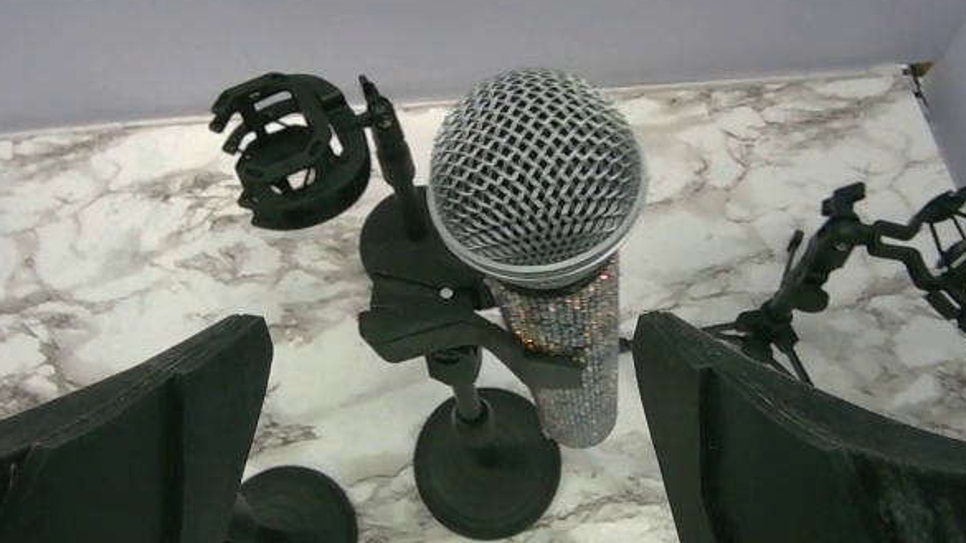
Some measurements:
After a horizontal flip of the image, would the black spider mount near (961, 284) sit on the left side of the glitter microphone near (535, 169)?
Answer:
yes
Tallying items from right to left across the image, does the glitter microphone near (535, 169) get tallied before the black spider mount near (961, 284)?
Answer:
no
